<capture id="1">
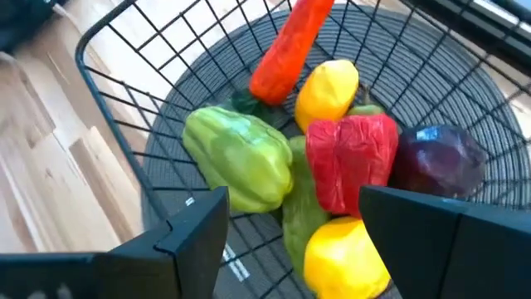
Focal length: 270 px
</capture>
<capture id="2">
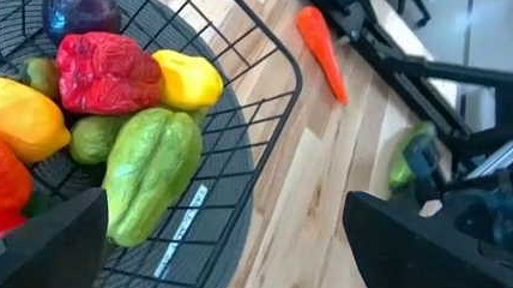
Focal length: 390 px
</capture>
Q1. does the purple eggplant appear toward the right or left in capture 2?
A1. left

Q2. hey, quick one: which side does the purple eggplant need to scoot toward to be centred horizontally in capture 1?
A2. left

